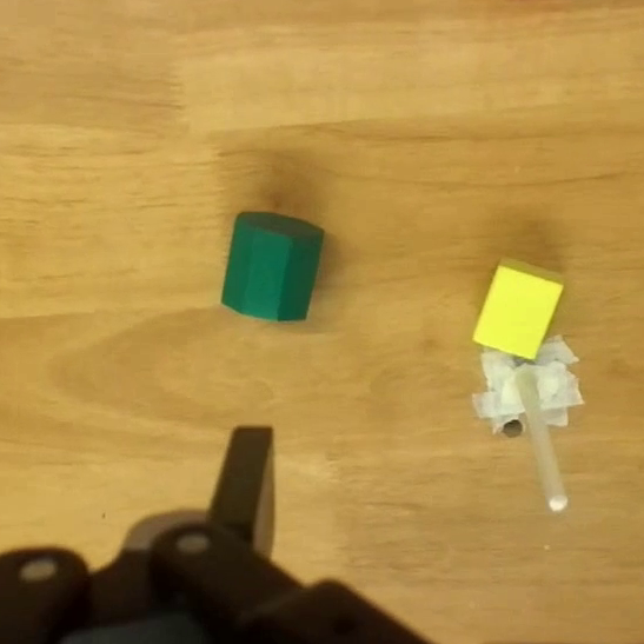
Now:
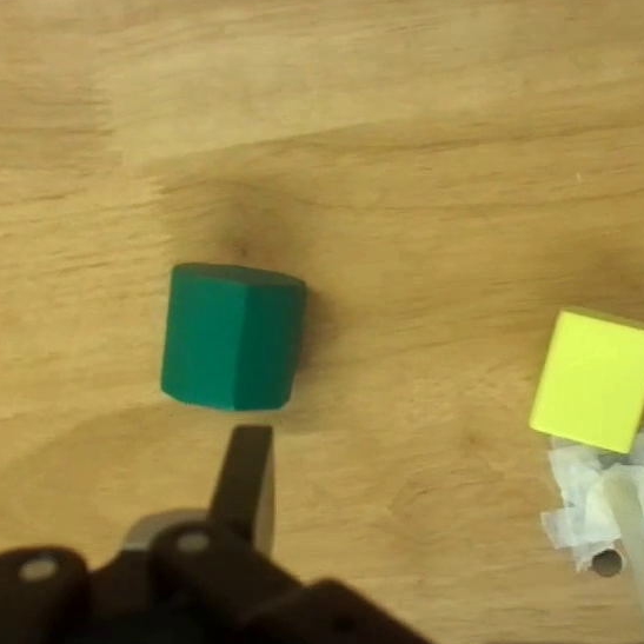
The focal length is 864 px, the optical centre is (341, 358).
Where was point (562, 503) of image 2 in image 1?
[487, 388]
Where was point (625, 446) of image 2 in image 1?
[533, 355]
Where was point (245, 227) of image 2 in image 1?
[280, 186]
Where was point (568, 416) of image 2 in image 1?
[497, 333]
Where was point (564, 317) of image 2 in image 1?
[501, 268]
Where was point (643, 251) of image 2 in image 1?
[555, 222]
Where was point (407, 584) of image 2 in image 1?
[378, 439]
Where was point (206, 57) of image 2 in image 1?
[258, 59]
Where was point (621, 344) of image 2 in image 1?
[536, 287]
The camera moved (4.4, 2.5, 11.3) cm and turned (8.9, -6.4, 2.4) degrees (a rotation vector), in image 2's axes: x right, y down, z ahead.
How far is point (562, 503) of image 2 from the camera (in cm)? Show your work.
In image 1: (487, 388)
Lens distortion: small
Corrected for the turn = (487, 388) rotated by (-8.9, 6.4, -2.4) degrees = (596, 518)
Shift in x = 596 − 562 = 34 px
Pixels from centre = 596 − 341 = 255 px
Depth = (focal length × move right − pixels from centre × move ahead) / shift = (864 × 4.4 − 255 × 11.3) / 34 = (3801.6 − 2881.5) / 34 = 920.1 / 34 = 27.1 cm
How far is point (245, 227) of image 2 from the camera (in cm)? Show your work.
In image 1: (280, 186)
Lens distortion: small
Corrected for the turn = (280, 186) rotated by (-8.9, 6.4, -2.4) degrees = (373, 323)
Shift in x = 373 − 245 = 128 px
Pixels from centre = 373 − 341 = 32 px
Depth = (focal length × move right − pixels from centre × move ahead) / shift = (864 × 4.4 − 32 × 11.3) / 128 = (3801.6 − 361.6) / 128 = 3440 / 128 = 26.9 cm
